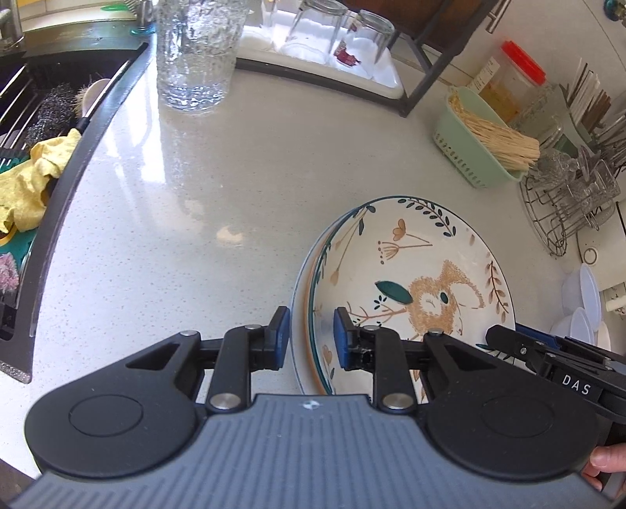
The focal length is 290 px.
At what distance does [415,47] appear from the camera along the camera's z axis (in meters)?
0.306

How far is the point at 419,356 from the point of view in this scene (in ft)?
0.309

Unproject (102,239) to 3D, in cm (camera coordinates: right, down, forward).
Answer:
(-15.2, -0.5, 17.3)

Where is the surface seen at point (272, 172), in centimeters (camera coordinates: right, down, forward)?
(-3.4, -6.3, 24.2)

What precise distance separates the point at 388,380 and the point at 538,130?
542 millimetres

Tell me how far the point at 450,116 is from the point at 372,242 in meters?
0.201

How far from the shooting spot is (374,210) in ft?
0.659

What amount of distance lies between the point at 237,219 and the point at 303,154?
9.1cm

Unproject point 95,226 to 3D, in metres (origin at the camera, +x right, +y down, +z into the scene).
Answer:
(-0.161, -0.015, 0.174)

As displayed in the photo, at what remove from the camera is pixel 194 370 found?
81 mm

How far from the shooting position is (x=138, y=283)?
0.567 ft

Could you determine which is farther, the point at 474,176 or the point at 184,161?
the point at 474,176

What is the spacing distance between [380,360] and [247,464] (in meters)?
0.050

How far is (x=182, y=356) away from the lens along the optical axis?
0.250 ft

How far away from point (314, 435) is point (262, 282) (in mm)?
159

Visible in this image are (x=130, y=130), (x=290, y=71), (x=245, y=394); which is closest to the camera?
(x=245, y=394)

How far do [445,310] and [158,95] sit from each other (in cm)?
32.2

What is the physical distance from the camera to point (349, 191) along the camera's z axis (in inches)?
10.26

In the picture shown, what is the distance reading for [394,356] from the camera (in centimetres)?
8.2

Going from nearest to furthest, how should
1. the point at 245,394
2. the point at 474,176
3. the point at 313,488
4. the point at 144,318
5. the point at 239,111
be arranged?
1. the point at 313,488
2. the point at 245,394
3. the point at 144,318
4. the point at 239,111
5. the point at 474,176

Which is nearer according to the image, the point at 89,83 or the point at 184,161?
the point at 184,161

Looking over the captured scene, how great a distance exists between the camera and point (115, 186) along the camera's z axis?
19.0 centimetres
